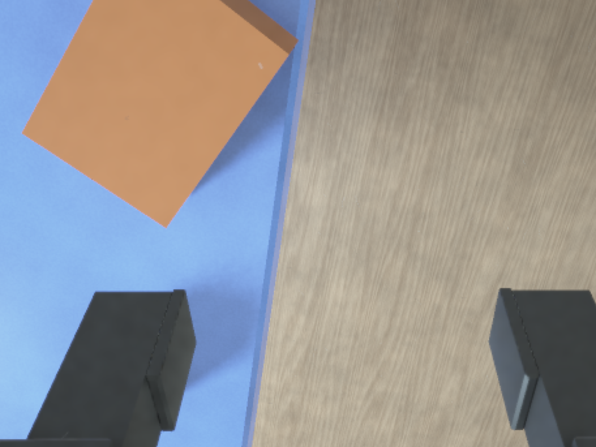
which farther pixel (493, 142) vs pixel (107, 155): pixel (493, 142)
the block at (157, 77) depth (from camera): 158 millimeters
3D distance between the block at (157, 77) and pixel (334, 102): 798 millimeters
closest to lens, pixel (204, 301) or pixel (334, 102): pixel (204, 301)
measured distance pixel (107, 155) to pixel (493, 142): 848 millimeters
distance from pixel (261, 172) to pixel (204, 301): 51 millimeters
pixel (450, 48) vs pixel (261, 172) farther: pixel (450, 48)
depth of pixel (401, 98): 924 millimeters
